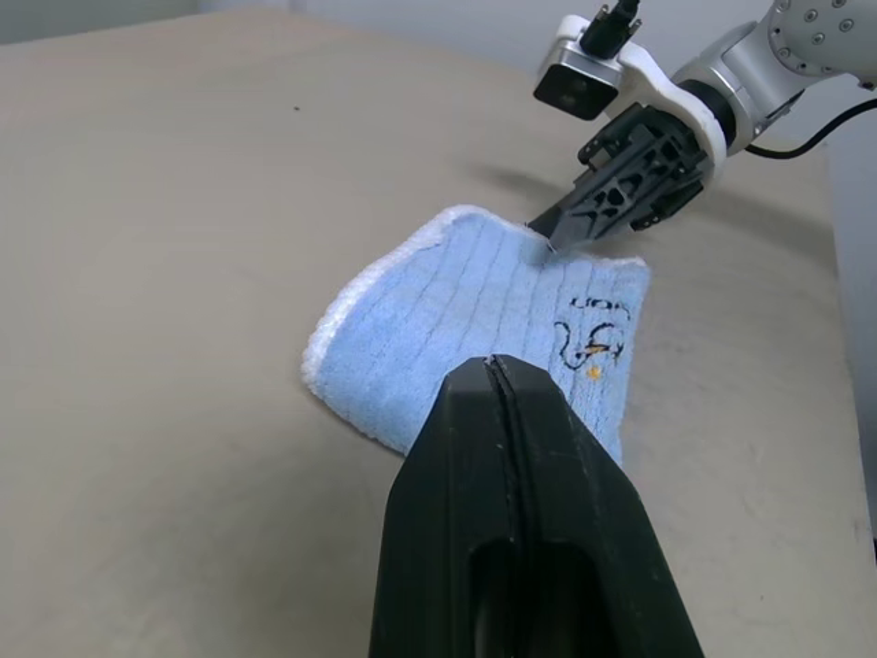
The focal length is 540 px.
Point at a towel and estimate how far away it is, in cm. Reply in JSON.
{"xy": [476, 287], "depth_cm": 26.8}
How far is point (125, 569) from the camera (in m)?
0.16
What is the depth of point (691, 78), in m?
0.30
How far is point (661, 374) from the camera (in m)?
0.26
